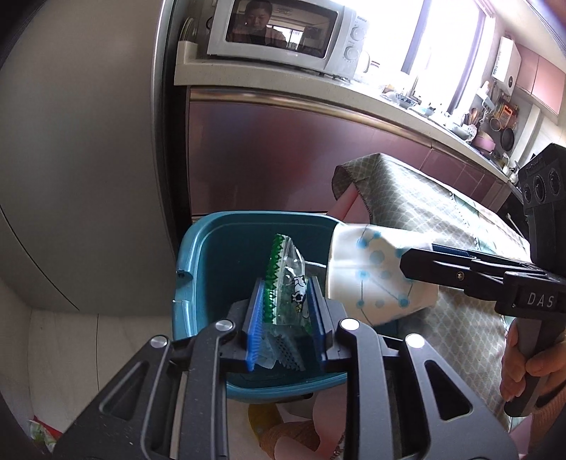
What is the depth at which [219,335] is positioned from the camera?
0.069 m

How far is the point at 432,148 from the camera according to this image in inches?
22.68

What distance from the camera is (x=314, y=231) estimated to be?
269 mm

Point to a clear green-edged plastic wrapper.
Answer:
(284, 279)

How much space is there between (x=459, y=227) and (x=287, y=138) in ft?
1.223

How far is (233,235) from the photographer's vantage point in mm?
245

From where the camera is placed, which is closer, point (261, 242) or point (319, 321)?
point (319, 321)

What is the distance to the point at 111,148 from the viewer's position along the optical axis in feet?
0.809

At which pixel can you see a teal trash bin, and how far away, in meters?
(212,247), 0.231 meters

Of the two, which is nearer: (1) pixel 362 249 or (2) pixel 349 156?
(1) pixel 362 249

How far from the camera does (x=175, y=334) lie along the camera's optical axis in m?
0.131

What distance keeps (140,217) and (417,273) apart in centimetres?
44.7

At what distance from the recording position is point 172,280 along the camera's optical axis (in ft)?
1.776

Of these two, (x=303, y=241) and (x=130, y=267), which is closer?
(x=303, y=241)

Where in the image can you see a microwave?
(283,32)

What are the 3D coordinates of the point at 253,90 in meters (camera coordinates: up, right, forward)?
(0.259, -0.059, 0.346)

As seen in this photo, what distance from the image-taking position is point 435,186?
1.055ft

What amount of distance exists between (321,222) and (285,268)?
14.8 cm

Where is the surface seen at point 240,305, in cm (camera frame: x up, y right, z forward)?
(-3.6, -2.1, 9.5)

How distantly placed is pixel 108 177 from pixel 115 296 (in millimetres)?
460

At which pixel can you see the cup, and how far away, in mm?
(371, 276), 133 mm
